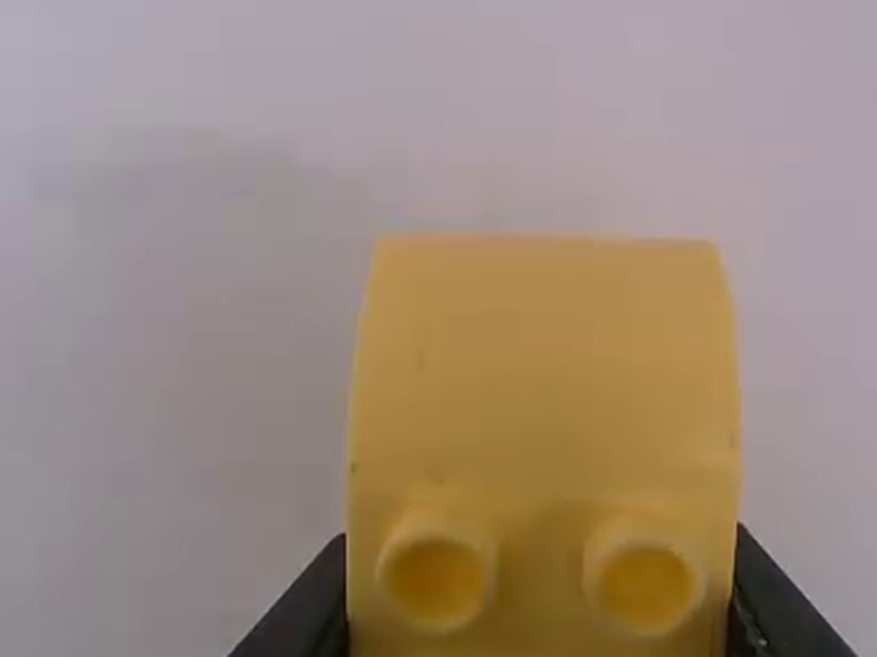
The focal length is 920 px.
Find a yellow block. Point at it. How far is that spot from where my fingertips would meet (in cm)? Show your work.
Where the fingertips would meet: pixel (543, 578), depth ≈ 9.5 cm
Yellow block: pixel (548, 459), depth ≈ 6.7 cm
Forward = object depth − fingertip depth = 6.7 − 9.5 = -2.8 cm
Right of the fingertips ≈ 0.0 cm
Down from the fingertips ≈ -1.9 cm
Straight-line distance = √(forward² + right² + down²) = √((-2.8)² + 0.0² + (-1.9)²) = 3.4 cm
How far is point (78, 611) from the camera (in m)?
0.134
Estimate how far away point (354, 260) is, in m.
0.139
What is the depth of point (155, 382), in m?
0.136
